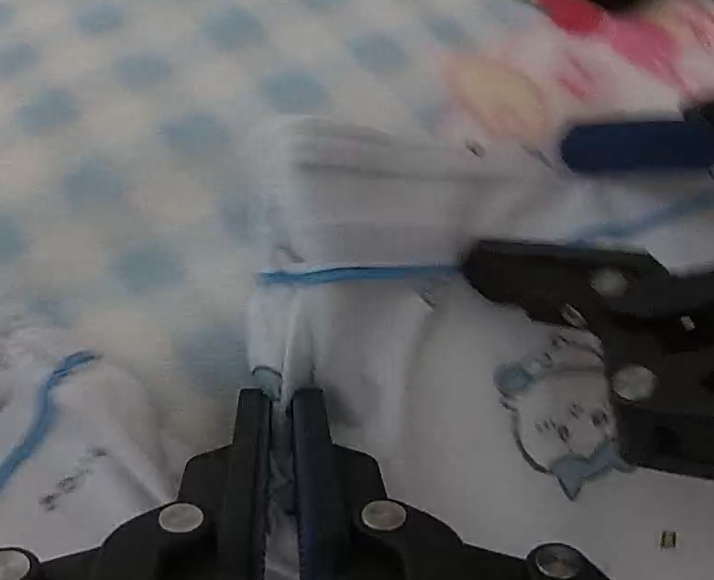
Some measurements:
### What depth would a depth sensor at the camera report for the point at [17, 474] (centimeters)? A rough figure will do.
Roughly 10 cm from the viewpoint.

### What distance separates the point at [309, 92] from the camera (centimeters)? A rough figure will do.
It's 15 cm away.

### Is the point at [225, 383] nearer to the point the photo was taken from than the point at [537, 167]? Yes or no?
yes

### the depth at the point at [207, 218] (centimeters)? A rough figure will do.
About 13 cm from the camera.

### What depth does the camera see the point at [221, 65] at (centimeters)? A rough figure will do.
Roughly 15 cm from the viewpoint.

### What's the camera depth reading for the point at [194, 419] (centimeters)? A rough figure will do.
Estimated at 11 cm.

